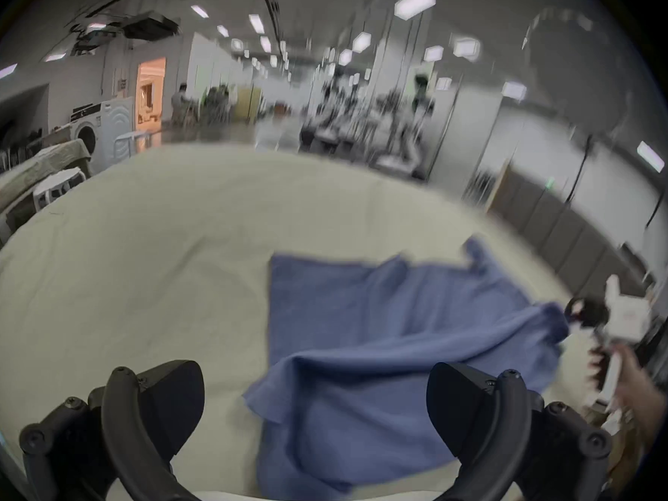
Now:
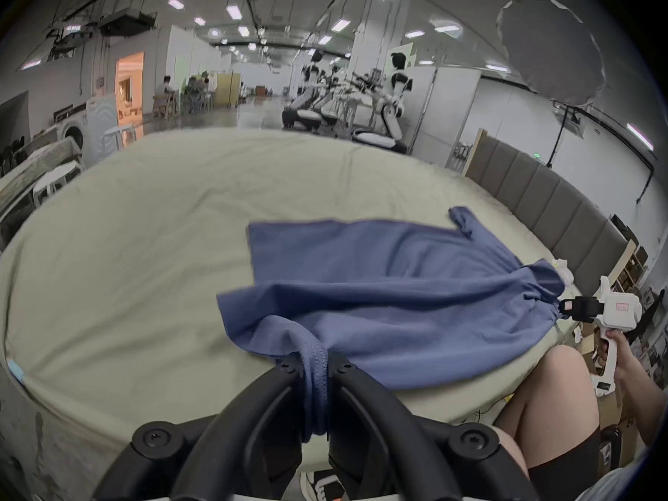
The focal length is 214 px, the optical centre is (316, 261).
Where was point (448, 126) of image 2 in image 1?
[468, 151]
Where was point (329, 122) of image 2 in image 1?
[347, 144]
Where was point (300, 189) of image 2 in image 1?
[315, 246]
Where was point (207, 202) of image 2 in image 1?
[191, 264]
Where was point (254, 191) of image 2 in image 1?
[255, 248]
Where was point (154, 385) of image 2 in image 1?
out of view
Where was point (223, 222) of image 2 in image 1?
[207, 306]
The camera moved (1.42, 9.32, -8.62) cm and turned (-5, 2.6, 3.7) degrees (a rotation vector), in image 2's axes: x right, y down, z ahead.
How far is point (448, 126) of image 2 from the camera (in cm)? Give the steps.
Same point in image 1: (468, 151)
Lens distortion: too large to triangulate
Estimated depth ≈ 222.4 cm
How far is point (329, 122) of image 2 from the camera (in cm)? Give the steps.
Same point in image 1: (347, 144)
Lens distortion: too large to triangulate
Estimated depth ≈ 430.4 cm
